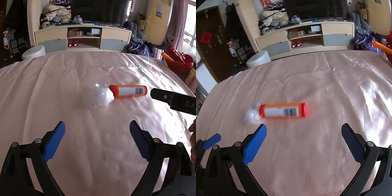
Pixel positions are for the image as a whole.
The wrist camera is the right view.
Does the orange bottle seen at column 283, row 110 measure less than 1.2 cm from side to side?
no

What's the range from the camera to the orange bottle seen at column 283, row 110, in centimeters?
About 16.9 cm.

